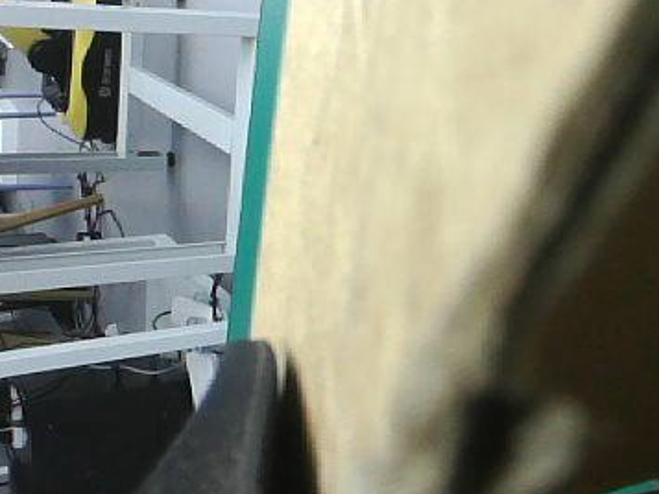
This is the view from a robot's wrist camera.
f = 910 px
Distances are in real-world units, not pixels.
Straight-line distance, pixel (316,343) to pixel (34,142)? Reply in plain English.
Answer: Close to 356 centimeters.
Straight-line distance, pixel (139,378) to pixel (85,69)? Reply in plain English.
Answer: Close to 95 centimeters.
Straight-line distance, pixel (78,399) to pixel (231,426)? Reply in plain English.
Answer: Close to 253 centimeters.
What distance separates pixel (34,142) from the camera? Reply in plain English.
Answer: 344 centimeters from the camera.
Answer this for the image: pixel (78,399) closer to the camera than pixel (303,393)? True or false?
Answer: false
